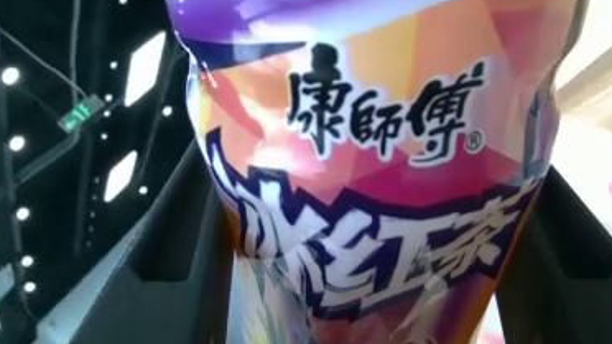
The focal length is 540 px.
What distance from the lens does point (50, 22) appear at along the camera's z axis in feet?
11.39

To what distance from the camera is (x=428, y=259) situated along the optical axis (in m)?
0.08

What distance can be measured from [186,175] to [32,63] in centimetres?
397.3

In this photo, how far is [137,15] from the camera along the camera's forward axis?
4055 mm

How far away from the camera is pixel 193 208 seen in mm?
96

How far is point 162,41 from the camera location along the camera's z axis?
14.655ft

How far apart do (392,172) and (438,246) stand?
0.02 metres

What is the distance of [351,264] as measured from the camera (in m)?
0.08

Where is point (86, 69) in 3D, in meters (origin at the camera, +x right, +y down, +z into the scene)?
(-1.619, -0.757, 4.012)

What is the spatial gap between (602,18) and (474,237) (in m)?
0.45

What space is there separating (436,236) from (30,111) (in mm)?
4267

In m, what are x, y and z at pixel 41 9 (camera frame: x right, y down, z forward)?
(-1.643, -1.018, 3.360)

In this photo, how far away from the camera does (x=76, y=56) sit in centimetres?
383.9

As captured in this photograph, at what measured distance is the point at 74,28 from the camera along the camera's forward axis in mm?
3668

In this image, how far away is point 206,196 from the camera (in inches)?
3.79

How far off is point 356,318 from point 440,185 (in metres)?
0.03

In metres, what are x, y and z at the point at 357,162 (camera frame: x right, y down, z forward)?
(0.007, -0.001, 0.071)
